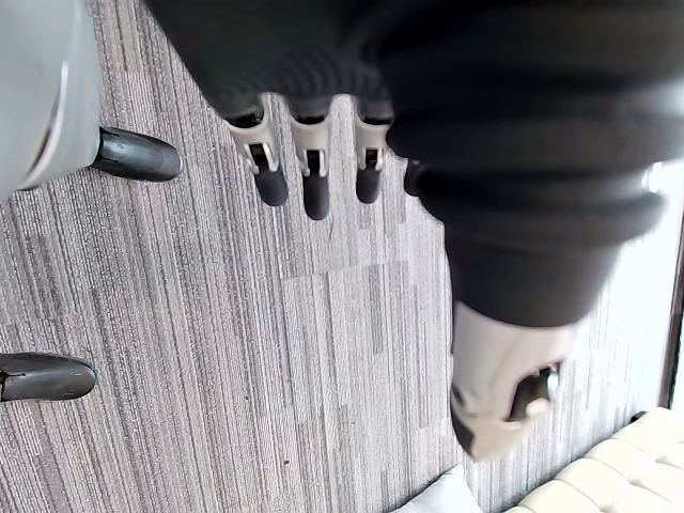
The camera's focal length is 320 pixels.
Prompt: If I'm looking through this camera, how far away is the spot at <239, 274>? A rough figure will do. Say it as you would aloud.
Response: twenty-three inches

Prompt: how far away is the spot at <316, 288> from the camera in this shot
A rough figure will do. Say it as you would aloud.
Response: twenty-six inches

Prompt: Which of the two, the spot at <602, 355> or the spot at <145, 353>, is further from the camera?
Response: the spot at <602, 355>

